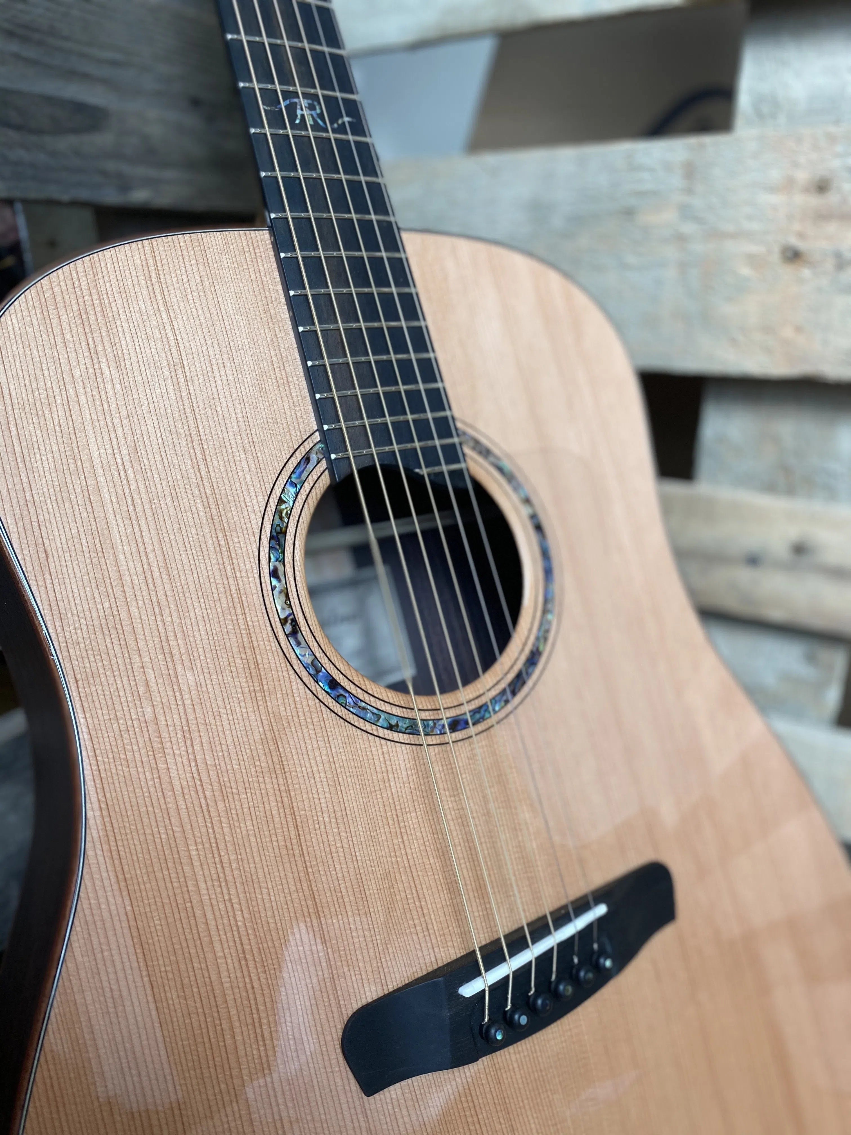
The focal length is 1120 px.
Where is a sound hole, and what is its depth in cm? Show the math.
Position in the image: (415, 576)
Endpoints: (329, 487), (490, 664)
Span in the image = √((490 - 329)² + (664 - 487)²) = 239 px
True span ≈ 10.7 cm
Depth = focal length · true span / span in the image = 1120 · 10.7 / 239 = 50.1 cm
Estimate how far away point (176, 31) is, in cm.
60.1
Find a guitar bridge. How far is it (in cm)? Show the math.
Position in the image: (459, 985)
Endpoints: (351, 1069), (673, 895)
Span in the image = √((673 - 351)² + (1069 - 895)²) = 366 px
True span ≈ 14.1 cm
Depth = focal length · true span / span in the image = 1120 · 14.1 / 366 = 43.1 cm
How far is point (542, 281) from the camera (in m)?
0.534
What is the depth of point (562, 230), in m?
0.674
